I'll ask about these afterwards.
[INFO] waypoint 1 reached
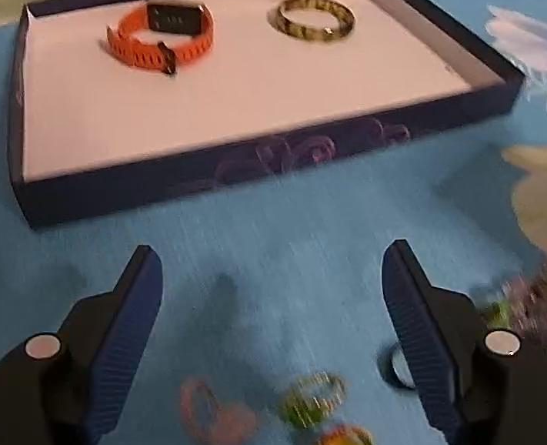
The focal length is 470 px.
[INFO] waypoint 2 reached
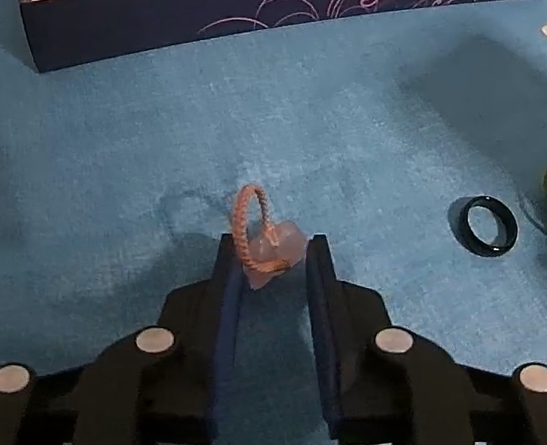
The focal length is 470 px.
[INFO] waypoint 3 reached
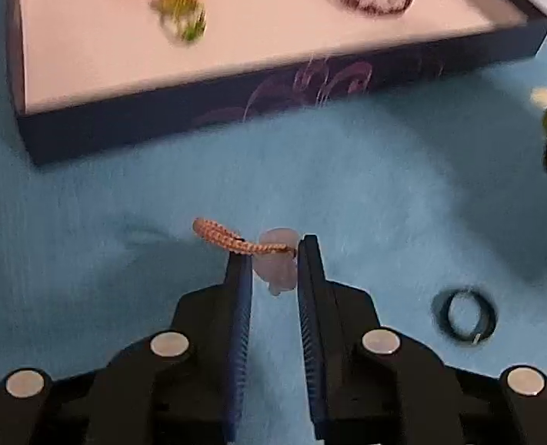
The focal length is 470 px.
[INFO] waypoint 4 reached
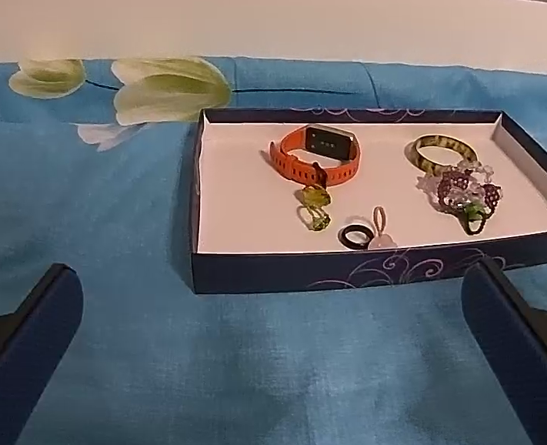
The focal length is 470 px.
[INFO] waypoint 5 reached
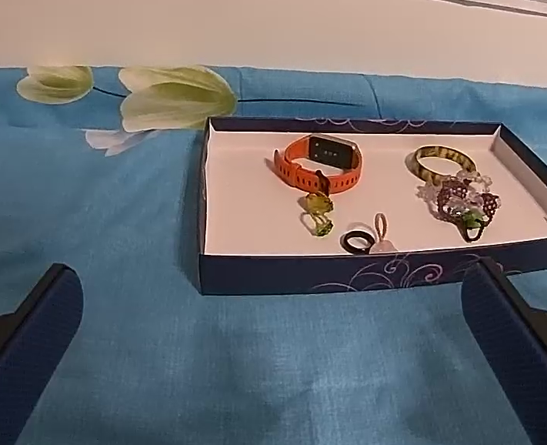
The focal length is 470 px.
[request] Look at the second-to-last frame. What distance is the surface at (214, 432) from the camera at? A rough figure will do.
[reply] 21 cm
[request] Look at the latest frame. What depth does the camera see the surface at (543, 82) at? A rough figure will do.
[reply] 51 cm
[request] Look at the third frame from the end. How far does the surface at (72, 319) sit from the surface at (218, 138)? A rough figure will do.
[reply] 9 cm
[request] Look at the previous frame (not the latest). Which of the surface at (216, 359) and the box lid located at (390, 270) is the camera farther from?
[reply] The box lid located at (390, 270)
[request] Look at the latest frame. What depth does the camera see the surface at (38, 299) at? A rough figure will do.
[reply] 9 cm
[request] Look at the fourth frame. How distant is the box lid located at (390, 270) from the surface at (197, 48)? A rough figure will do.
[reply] 32 cm
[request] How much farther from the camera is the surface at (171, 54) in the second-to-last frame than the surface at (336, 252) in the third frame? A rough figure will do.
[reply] 29 cm
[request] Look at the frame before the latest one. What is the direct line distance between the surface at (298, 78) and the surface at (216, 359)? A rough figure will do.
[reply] 32 cm
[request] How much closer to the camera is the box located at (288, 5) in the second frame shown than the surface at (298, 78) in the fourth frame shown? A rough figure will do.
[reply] 29 cm
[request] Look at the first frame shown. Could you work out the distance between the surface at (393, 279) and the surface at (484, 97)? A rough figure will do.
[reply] 19 cm
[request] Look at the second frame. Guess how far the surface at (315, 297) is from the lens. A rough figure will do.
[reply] 10 cm
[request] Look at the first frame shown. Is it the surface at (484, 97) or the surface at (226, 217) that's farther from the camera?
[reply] The surface at (484, 97)
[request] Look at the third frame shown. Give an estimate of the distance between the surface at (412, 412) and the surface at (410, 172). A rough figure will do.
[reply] 14 cm
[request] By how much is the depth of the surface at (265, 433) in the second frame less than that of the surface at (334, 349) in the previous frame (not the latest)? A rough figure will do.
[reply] 14 cm
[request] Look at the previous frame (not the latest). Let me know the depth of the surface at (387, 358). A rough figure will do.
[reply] 24 cm
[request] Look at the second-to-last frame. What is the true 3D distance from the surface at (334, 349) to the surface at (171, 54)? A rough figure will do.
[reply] 35 cm
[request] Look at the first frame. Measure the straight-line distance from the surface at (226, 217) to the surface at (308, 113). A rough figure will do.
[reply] 9 cm
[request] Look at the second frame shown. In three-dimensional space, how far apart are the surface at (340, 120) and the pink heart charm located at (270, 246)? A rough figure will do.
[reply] 6 cm
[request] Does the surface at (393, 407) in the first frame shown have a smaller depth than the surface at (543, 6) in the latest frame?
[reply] Yes
